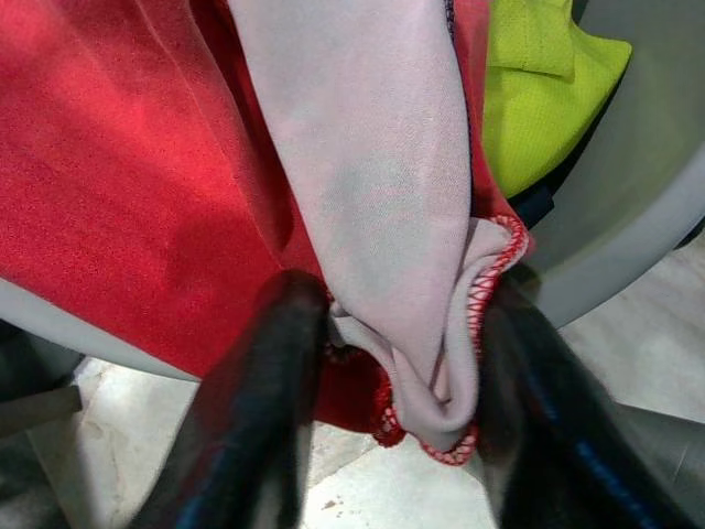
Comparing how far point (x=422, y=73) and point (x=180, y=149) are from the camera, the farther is point (x=180, y=149).
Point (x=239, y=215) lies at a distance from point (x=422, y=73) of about 5.1 cm.
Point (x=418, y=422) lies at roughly 7.2 cm from the camera.
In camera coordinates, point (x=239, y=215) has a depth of 10.2 cm.
